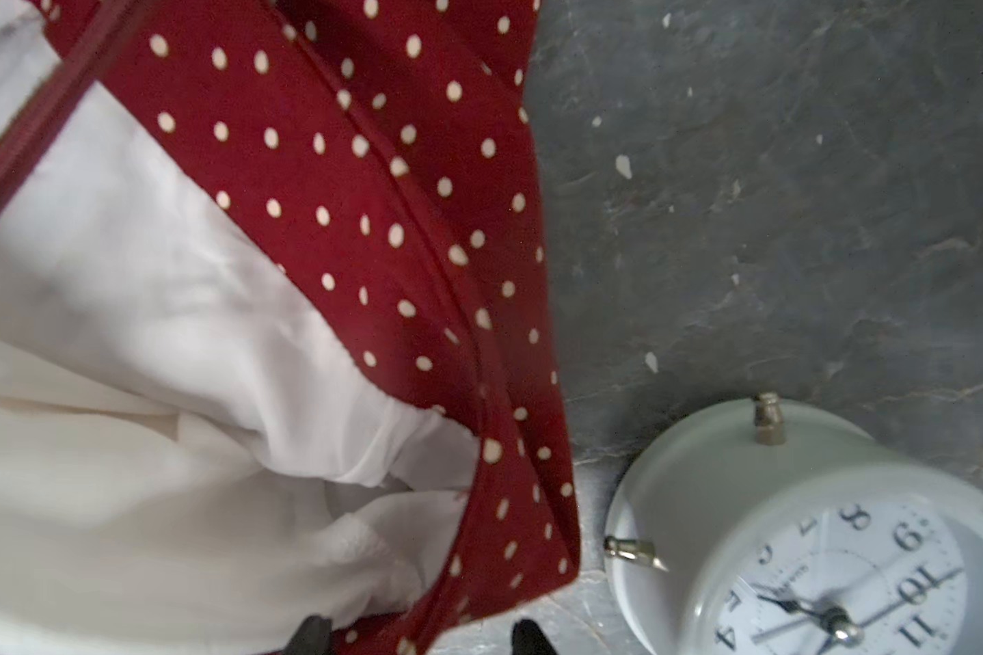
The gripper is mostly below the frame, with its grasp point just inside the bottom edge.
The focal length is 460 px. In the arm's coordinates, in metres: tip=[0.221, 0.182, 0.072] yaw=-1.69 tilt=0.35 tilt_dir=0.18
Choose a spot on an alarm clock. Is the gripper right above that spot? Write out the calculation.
Alarm clock: at (835, 591)
Where the gripper would land: (429, 639)
Gap right in the image ~ 0.099 m
Gap up in the image ~ 0.000 m
Image right, in the arm's axes = (cos(yaw), sin(yaw)) = (cos(-1.69), sin(-1.69)) = (-0.119, -0.993)
Image up, in the arm's axes = (-sin(yaw), cos(yaw)) = (0.993, -0.119)
Move = gap right * image right + gap up * image up = 0.099 * (-0.119, -0.993) + 0.000 * (0.993, -0.119) = (-0.012, -0.098) m
Goal = tip + move = (0.221, 0.182) + (-0.012, -0.098) = (0.209, 0.084) m
Length of the move = sqrt((-0.012)**2 + (-0.098)**2) = 0.099 m
Lined up (within 0.02 m)? 0.099 >= 0.02, so no
